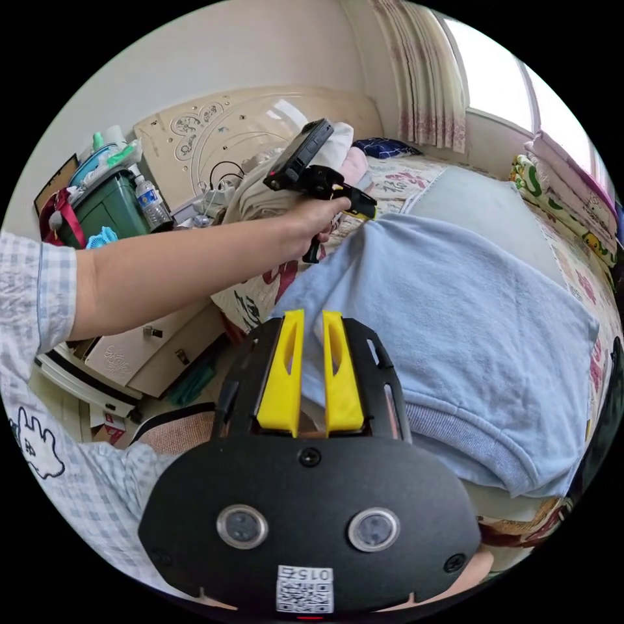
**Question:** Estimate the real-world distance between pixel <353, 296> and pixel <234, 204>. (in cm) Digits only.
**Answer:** 31.3

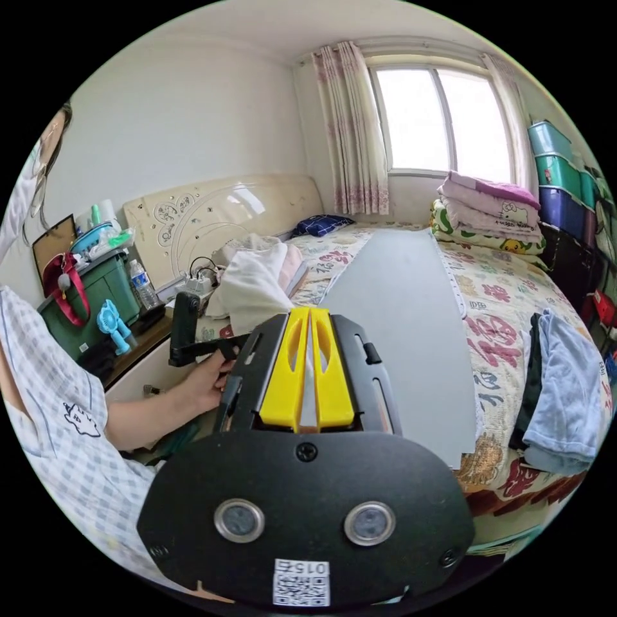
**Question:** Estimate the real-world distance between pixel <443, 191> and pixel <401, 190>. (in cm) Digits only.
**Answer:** 70.4

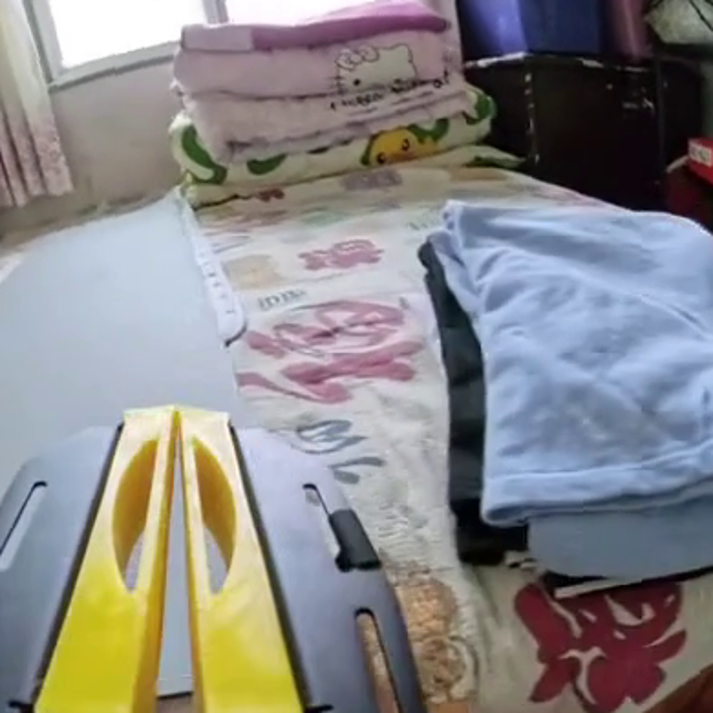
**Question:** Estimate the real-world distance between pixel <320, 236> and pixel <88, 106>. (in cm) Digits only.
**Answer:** 146.2

